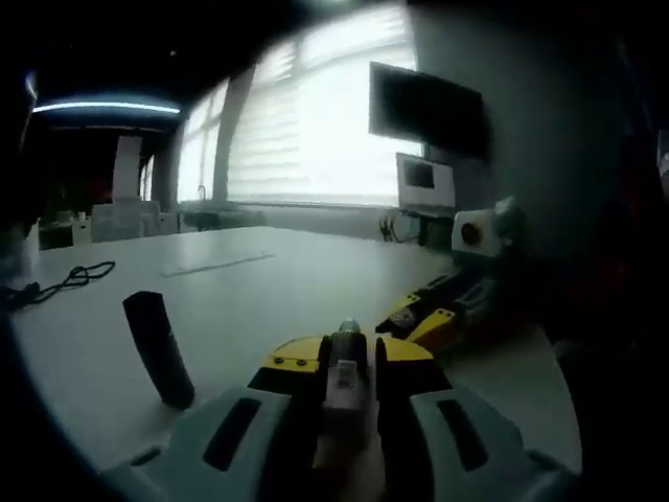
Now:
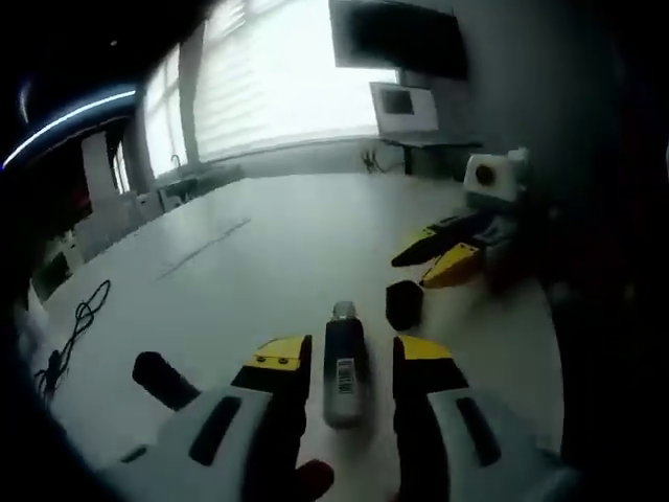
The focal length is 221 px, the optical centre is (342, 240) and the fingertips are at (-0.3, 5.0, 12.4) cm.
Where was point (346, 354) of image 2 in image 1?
[349, 358]
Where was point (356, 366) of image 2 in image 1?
[358, 370]
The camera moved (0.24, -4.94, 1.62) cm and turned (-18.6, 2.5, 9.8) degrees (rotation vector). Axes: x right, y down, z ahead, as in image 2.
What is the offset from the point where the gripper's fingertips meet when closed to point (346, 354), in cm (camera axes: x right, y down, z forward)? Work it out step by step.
In image 1: (349, 358)
Lens distortion: small
With the camera's turn undone = (349, 358) rotated by (18.6, -2.5, -9.8) degrees = (351, 275)
Disparity in y = 275 - 354 = -79 px
Pixels from centre = 275 - 240 = 35 px
Depth = (focal length * move down - pixels from centre * move ahead) / disparity = (221 * (-4.94) - 35 * 1.62) / (-79) = (-1091.74 - 56.7) / (-79) = -1148.44 / (-79) = 14.5 cm
Right of the camera: about 0.3 cm
Down from the camera: about 8.2 cm
From the fingertips = (right, down, depth) - fingertips = (0.3, 8.2, 14.5) - (-0.3, 5.0, 12.4) = (0.6, 3.2, 2.1) cm
Is that point where the fingertips would close? no
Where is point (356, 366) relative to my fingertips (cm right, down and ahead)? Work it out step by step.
In image 1: (358, 370)
Lens distortion: noticeable, but triangulation still works here
With the camera's turn undone = (358, 370) rotated by (18.6, -2.5, -9.8) degrees = (361, 283)
Disparity in y = 283 - 366 = -83 px
Pixels from centre = 283 - 240 = 43 px
Depth = (focal length * move down - pixels from centre * move ahead) / disparity = (221 * (-4.94) - 43 * 1.62) / (-83) = (-1091.74 - 69.66) / (-83) = -1161.4 / (-83) = 14.0 cm
Right of the camera: about 1.1 cm
Down from the camera: about 9.1 cm
From the fingertips = (right, down, depth) - fingertips = (1.1, 9.1, 14.0) - (-0.3, 5.0, 12.4) = (1.4, 4.1, 1.6) cm
Is that point where the fingertips would close? no
